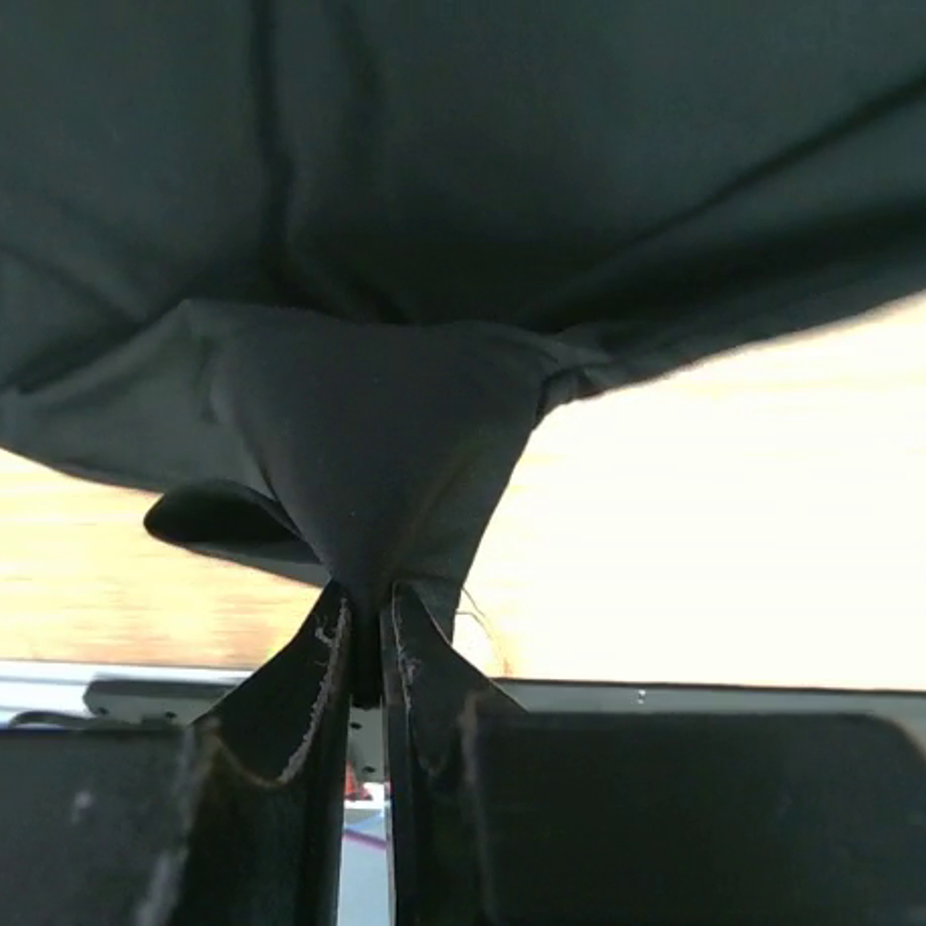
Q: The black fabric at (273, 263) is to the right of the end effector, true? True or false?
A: False.
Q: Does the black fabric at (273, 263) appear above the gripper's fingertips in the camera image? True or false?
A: True.
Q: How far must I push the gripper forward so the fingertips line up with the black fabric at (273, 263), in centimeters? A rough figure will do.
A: About 13 centimeters along the axis.
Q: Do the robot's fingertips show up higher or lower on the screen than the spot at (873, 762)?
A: The robot's fingertips are higher in the photo.
